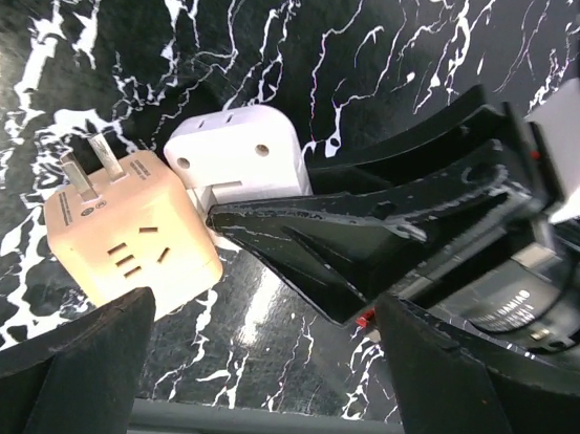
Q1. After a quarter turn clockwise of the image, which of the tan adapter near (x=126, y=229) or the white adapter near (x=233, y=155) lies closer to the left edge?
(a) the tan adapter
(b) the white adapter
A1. (a)

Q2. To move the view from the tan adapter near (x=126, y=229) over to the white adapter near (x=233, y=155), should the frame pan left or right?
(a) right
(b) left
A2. (a)

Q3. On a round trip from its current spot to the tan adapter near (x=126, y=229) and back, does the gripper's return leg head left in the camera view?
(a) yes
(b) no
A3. (b)

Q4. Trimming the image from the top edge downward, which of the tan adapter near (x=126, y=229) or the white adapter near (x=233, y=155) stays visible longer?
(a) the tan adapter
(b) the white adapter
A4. (a)

